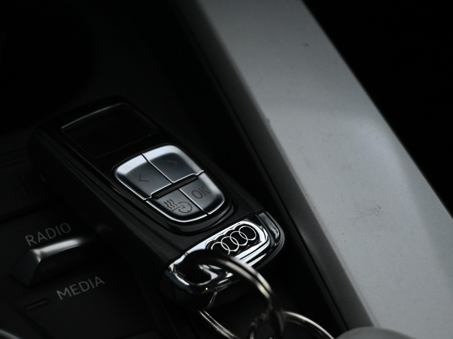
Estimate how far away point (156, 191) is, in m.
0.265
